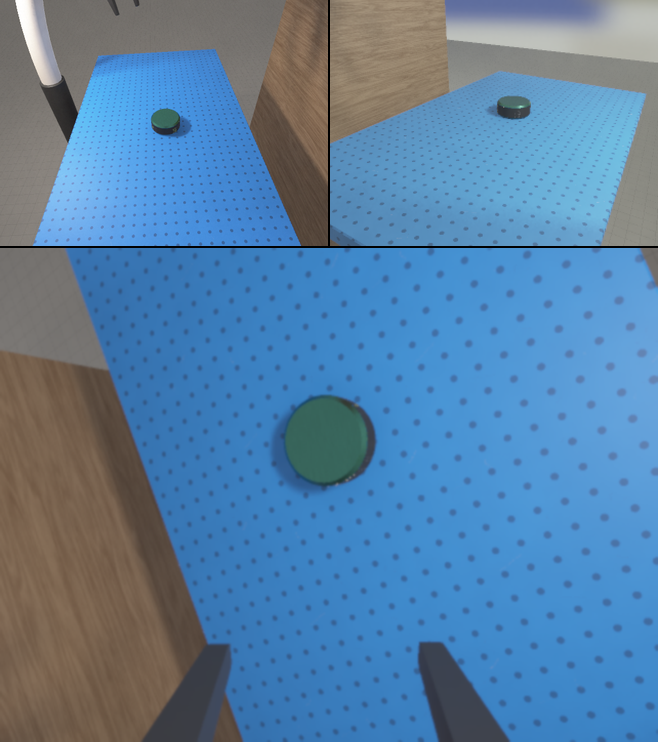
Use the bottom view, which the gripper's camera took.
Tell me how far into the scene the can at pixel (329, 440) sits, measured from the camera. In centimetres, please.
Roughly 41.8 cm.
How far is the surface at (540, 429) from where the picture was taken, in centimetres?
Roughly 38.1 cm.
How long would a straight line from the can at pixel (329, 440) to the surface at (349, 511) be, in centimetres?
Roughly 7.8 cm.
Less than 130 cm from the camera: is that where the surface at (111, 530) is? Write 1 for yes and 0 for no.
1
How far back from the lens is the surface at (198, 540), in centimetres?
Roughly 53.1 cm.
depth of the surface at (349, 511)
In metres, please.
Roughly 0.454 m.
